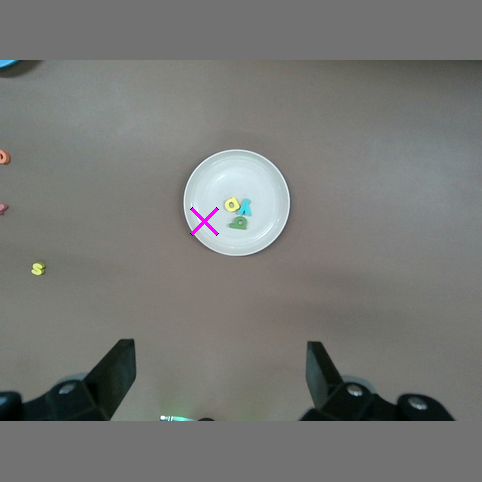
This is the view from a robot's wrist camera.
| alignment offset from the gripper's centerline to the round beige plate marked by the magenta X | left by 6 centimetres and up by 5 centimetres |
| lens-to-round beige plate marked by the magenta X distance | 57 centimetres |
